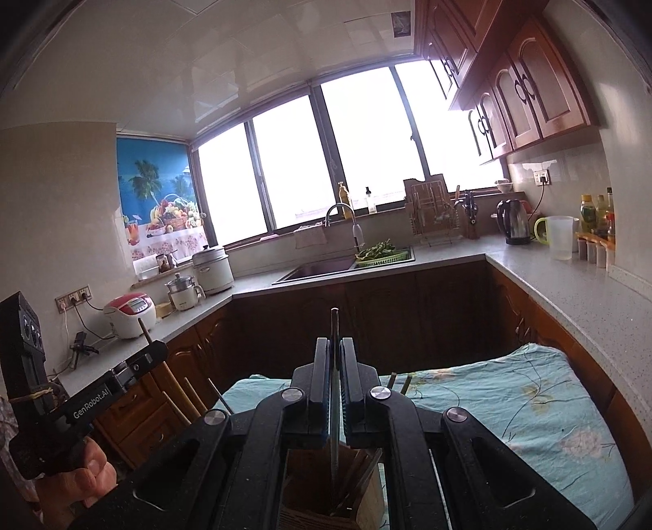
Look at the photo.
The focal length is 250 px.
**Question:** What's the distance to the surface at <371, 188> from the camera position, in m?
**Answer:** 1.803

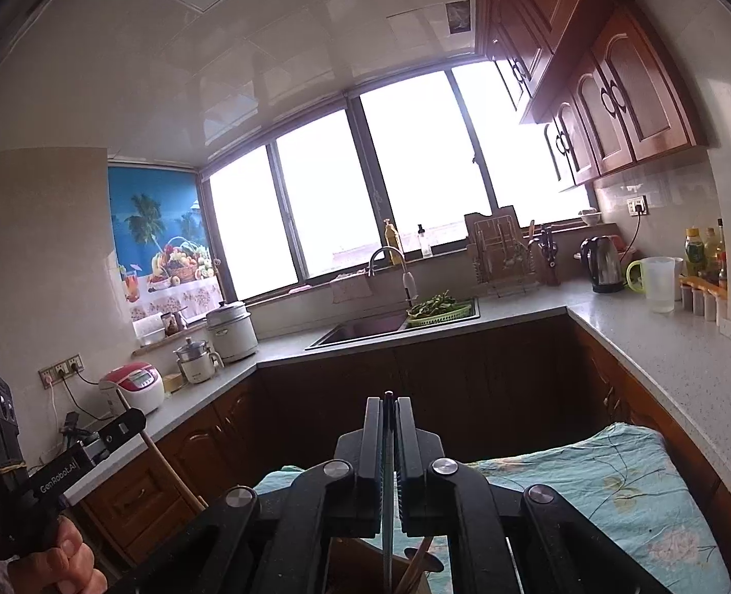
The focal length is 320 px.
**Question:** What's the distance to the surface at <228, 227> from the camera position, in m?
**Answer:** 2.093

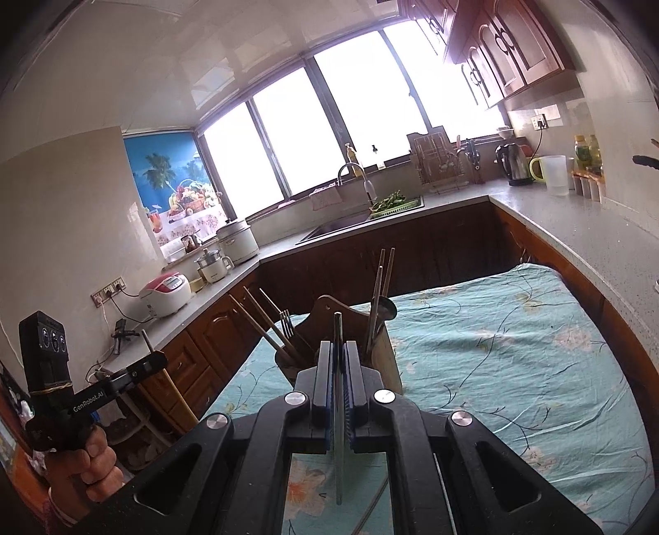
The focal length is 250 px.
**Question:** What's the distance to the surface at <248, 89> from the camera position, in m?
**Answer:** 1.614

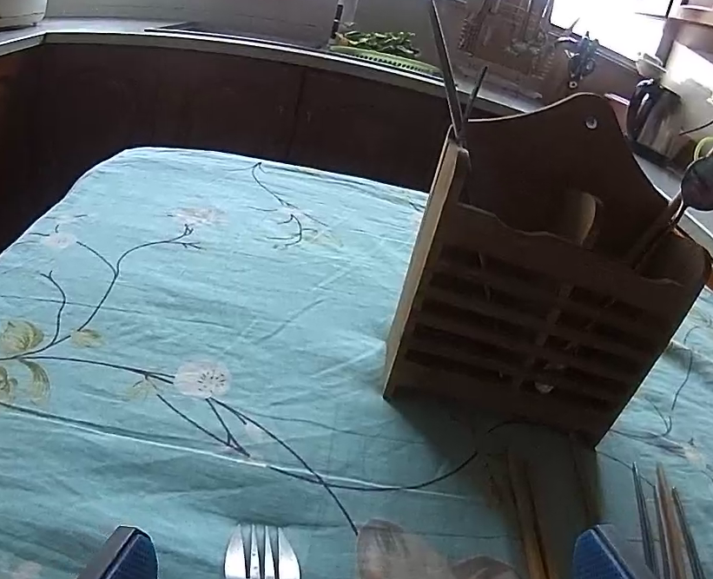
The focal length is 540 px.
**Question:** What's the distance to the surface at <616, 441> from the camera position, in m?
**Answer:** 0.326

